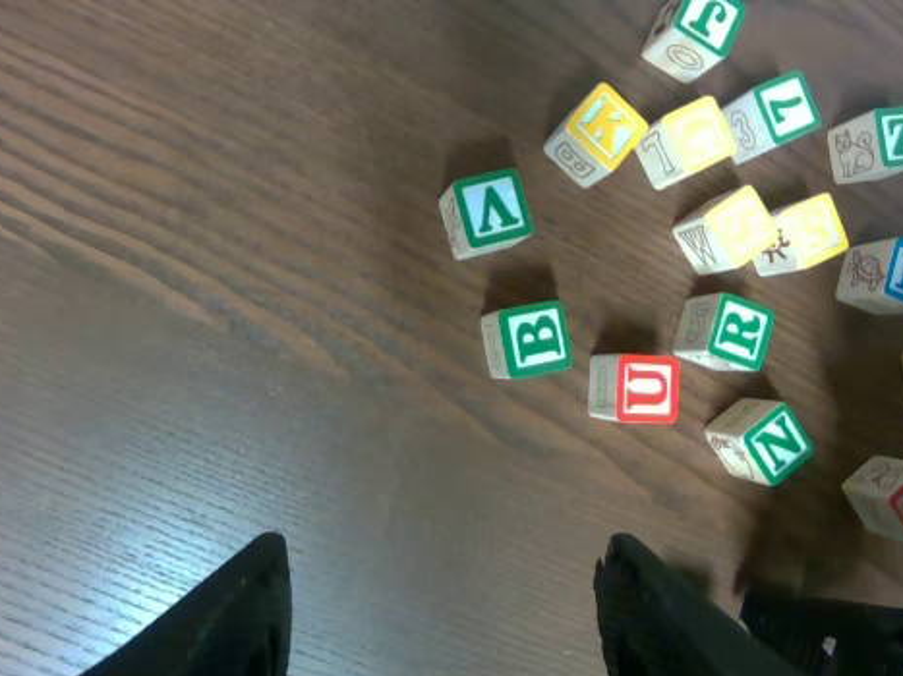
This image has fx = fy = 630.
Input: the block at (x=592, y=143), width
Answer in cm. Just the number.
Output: 4.0
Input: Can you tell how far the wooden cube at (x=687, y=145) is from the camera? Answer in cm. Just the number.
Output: 28.7
